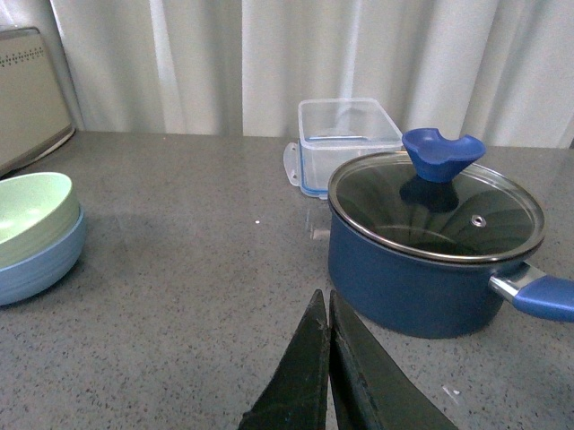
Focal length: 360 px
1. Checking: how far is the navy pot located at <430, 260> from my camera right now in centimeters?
22.7cm
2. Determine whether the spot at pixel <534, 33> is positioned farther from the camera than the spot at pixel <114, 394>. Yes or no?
Yes
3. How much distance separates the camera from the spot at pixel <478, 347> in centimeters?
27.1cm
